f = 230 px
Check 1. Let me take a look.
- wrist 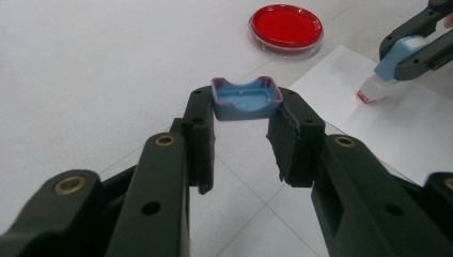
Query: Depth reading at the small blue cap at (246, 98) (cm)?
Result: Approx. 8.4cm.
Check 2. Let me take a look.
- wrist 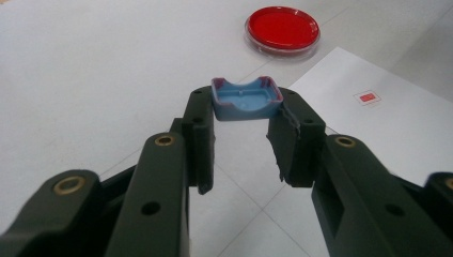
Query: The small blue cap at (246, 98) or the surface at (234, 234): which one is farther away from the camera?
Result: The surface at (234, 234).
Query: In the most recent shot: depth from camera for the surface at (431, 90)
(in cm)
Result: Approx. 21.7cm.
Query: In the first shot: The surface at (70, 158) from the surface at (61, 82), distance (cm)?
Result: Approx. 8.4cm.
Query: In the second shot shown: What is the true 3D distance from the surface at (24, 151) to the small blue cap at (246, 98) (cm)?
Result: Approx. 17.8cm.
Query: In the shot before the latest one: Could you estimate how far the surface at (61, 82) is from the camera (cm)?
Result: Approx. 20.7cm.
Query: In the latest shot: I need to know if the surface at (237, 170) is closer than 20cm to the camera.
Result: Yes.
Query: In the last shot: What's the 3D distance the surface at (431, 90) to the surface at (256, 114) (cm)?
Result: Approx. 23.1cm.
